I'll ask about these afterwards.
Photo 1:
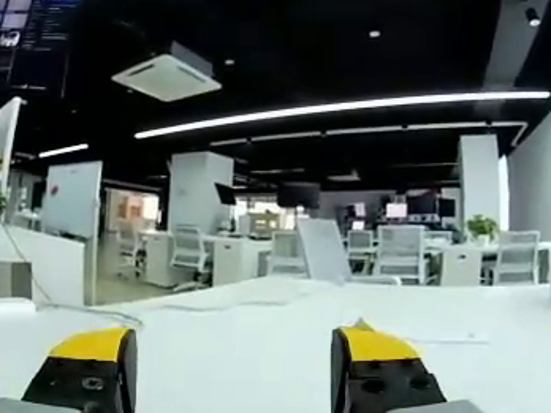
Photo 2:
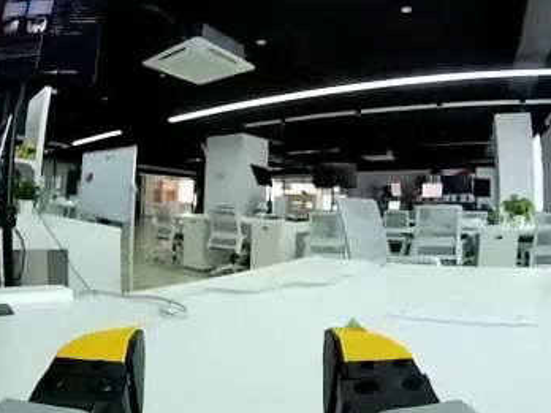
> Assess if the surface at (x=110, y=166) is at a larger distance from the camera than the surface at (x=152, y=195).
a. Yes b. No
b.
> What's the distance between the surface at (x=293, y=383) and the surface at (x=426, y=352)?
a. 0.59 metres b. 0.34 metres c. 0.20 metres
c.
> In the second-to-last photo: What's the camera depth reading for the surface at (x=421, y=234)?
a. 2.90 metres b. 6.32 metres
a.
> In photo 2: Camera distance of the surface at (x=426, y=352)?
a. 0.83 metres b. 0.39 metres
b.
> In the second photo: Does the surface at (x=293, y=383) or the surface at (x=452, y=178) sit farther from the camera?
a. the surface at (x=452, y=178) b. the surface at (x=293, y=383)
a.
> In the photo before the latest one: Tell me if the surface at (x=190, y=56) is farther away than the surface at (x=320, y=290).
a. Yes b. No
a.
